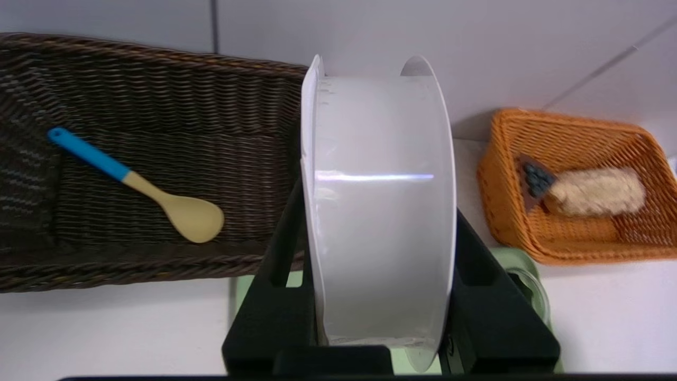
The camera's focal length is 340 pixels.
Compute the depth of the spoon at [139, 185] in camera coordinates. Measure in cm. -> 34.7 cm
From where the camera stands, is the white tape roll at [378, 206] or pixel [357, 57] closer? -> the white tape roll at [378, 206]
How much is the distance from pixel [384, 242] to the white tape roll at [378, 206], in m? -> 0.009 m
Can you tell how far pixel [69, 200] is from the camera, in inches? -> 13.2 in
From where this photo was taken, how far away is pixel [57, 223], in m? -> 0.324 m
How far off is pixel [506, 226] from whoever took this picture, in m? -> 0.406 m
